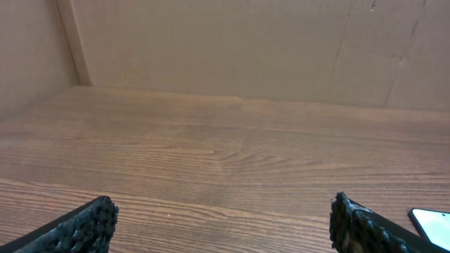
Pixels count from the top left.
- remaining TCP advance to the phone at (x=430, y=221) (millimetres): 129
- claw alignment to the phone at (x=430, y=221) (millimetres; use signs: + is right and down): (252, 154)
